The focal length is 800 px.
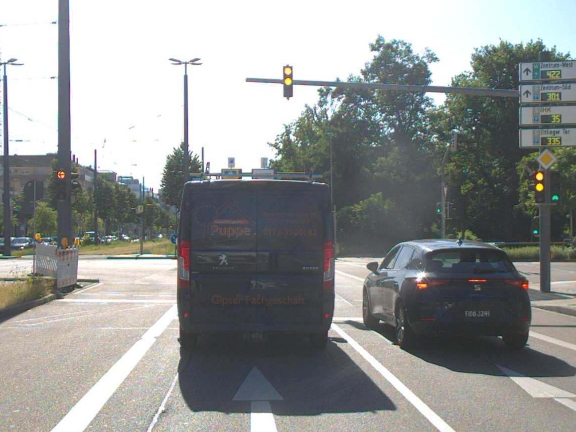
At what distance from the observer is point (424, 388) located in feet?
26.6

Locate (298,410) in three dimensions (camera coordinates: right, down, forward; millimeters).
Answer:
(90, 1633, 7033)

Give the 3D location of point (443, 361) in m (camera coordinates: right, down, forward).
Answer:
(1.89, 1.69, 9.80)

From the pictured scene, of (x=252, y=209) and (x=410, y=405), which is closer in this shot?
(x=410, y=405)

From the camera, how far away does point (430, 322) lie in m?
10.4

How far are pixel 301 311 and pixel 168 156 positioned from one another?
50.6 meters

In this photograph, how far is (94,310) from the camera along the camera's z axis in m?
16.1

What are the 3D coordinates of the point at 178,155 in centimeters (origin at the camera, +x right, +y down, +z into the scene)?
(-811, -424, 5929)

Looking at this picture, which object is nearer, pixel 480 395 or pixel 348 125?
pixel 480 395

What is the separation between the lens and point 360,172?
65.8 meters

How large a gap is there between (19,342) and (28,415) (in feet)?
15.7

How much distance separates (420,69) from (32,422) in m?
68.1

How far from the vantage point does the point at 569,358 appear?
33.3 feet

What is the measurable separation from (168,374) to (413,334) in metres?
3.64

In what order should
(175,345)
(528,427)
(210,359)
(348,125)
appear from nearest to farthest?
(528,427), (210,359), (175,345), (348,125)

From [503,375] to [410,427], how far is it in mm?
2700

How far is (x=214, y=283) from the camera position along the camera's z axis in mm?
10183

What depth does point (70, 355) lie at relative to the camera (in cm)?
1012

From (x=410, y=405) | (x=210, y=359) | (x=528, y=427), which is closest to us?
(x=528, y=427)

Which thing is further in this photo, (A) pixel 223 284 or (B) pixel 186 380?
(A) pixel 223 284

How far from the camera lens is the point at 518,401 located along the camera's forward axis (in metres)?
7.55

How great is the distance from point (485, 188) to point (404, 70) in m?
14.0

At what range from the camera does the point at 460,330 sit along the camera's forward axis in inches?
411
